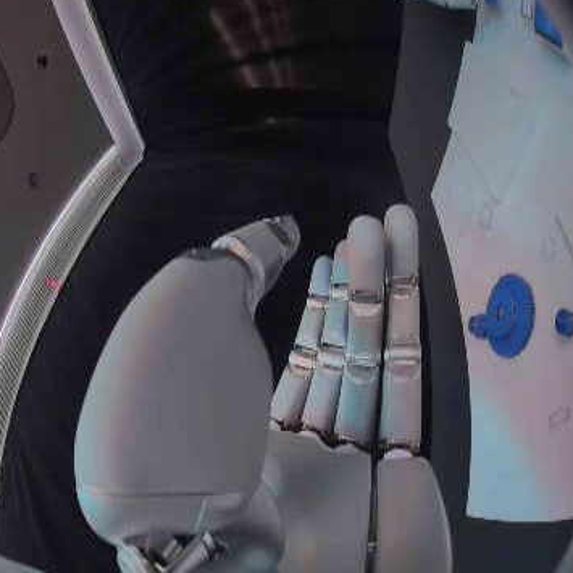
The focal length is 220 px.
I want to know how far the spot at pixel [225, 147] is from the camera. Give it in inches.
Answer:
About 46.0 in.
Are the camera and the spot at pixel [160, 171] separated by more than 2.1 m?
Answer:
nope
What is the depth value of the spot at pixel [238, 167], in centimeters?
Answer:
Its depth is about 105.1 cm.
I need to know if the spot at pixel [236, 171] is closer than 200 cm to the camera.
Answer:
yep
